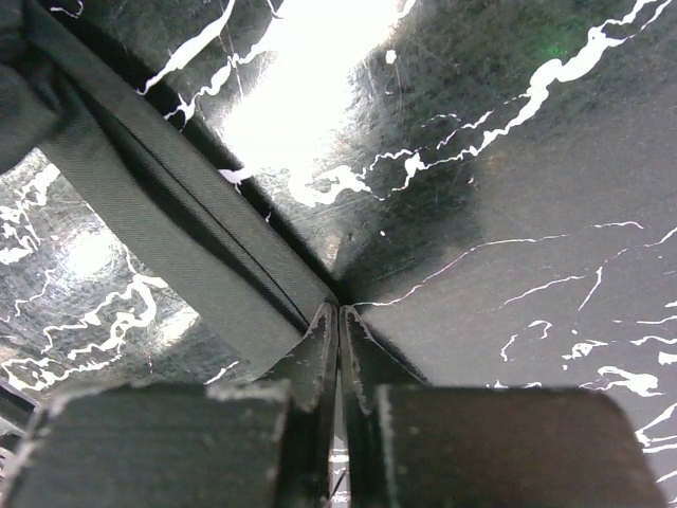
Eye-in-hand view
Find the depth of the spot at (x=125, y=214).
a. 3 in b. 10 in c. 5 in
Answer: c
In three-dimensional space, how far apart are the spot at (x=36, y=186) and the spot at (x=298, y=161)?
a. 4 in b. 3 in
Answer: a
what depth is the spot at (x=68, y=126) at
a. 3 in b. 5 in c. 1 in
Answer: b
